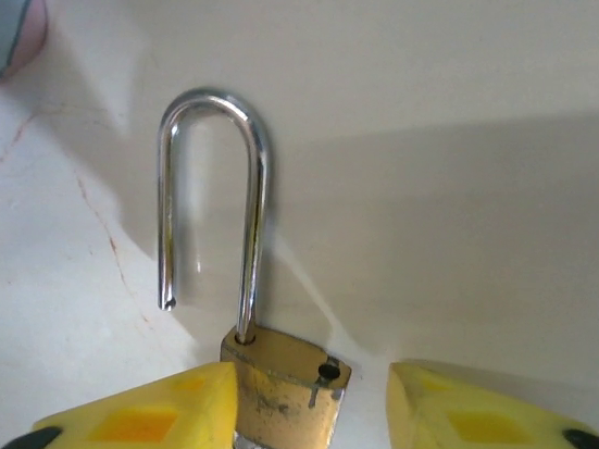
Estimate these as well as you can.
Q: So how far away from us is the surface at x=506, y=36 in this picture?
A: around 62 mm
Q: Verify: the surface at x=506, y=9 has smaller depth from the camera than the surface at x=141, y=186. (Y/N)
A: Y
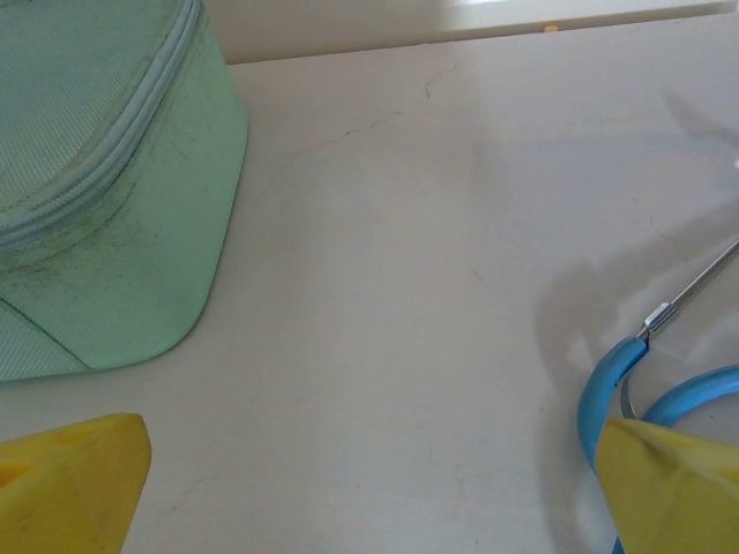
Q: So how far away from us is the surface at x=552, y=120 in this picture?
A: around 280 mm
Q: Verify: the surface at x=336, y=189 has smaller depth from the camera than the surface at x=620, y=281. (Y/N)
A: N
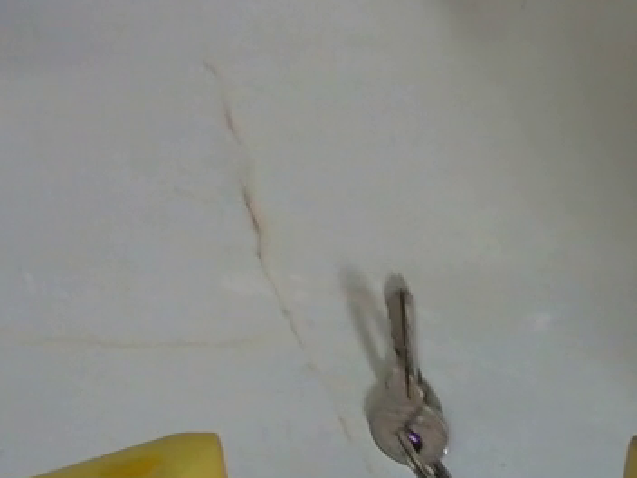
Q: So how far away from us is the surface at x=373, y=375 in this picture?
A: around 133 mm
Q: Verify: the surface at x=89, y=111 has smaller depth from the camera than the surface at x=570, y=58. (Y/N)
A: N
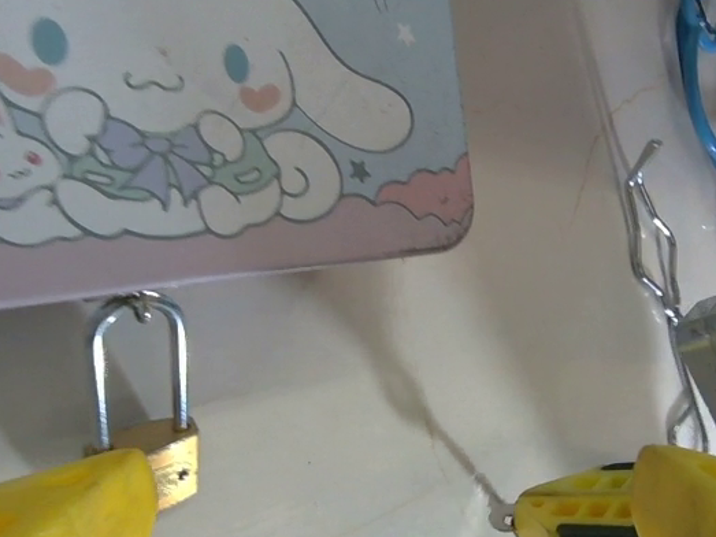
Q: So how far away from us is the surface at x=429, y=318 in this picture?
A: around 238 mm
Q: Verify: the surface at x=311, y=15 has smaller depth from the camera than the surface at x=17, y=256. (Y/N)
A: N
